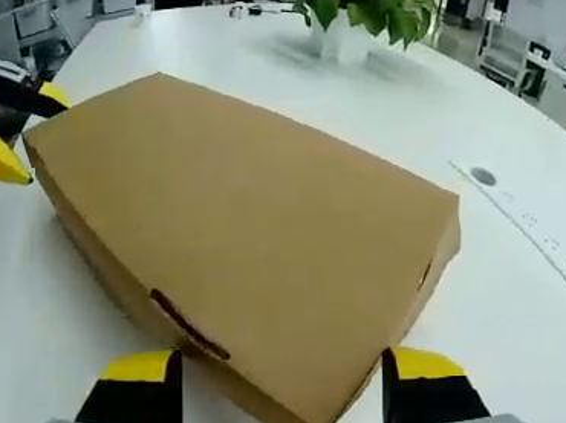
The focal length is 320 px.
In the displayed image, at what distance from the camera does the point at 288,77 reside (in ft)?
1.828

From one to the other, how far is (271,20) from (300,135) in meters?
1.085

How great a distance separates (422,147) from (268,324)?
0.372 metres

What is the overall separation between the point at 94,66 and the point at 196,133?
2.129ft

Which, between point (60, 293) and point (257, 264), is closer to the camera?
point (257, 264)

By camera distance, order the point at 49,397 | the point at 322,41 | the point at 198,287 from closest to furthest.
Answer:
the point at 198,287, the point at 49,397, the point at 322,41

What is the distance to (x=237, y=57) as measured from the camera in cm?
64.6

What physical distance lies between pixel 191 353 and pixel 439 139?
438mm

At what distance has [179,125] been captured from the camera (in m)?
0.209

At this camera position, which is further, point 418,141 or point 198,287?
point 418,141

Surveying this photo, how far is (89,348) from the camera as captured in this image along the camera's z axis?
0.175 metres

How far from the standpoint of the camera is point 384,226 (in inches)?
5.85

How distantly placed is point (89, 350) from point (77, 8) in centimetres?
243.6

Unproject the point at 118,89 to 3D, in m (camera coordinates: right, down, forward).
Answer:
(-0.153, -0.114, 0.258)

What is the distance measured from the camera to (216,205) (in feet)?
0.499

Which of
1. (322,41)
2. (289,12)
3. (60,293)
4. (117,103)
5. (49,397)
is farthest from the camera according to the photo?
(289,12)

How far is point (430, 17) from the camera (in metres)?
0.565

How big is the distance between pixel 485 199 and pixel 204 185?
32.6 cm

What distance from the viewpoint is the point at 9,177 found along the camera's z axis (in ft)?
0.553

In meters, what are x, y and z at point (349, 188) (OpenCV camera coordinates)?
(0.035, -0.012, 0.168)

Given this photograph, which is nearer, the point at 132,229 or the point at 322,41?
the point at 132,229

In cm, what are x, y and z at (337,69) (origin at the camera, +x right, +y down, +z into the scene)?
(11.3, -29.6, 62.0)

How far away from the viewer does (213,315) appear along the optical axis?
0.359 feet
